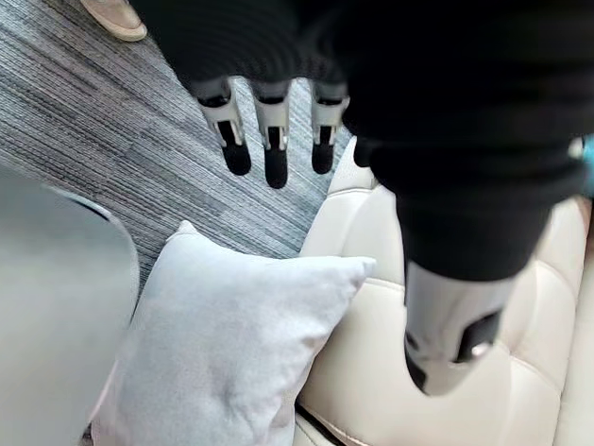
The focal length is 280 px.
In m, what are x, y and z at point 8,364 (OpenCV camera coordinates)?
(-0.150, 0.074, 0.150)

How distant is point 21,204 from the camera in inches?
6.77

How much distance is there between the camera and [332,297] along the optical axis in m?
0.374

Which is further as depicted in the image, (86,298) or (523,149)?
(86,298)

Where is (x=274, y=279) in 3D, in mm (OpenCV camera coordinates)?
(-30, 74, 382)

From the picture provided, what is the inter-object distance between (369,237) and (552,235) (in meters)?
0.415

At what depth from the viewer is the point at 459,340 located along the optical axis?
74 mm

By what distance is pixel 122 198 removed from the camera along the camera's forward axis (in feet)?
1.822

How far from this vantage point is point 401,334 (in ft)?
1.207

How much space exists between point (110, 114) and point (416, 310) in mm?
655

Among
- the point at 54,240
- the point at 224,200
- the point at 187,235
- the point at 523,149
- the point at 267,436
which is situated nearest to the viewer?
the point at 523,149

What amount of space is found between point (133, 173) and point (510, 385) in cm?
77.8

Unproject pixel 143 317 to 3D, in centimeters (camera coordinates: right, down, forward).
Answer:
(-23.7, 14.4, 44.6)

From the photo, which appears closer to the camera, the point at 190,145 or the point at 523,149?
the point at 523,149

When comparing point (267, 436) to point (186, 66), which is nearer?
point (186, 66)

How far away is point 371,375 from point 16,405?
33.5cm

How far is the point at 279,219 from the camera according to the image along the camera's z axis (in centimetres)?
71.8

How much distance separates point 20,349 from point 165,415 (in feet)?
0.782

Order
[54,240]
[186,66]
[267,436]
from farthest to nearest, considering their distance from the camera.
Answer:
[267,436] > [54,240] > [186,66]

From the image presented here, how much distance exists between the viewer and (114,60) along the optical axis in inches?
22.45

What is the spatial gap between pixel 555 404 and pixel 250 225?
72.2 centimetres

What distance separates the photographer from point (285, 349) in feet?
1.116

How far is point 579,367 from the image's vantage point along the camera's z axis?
0.607 m
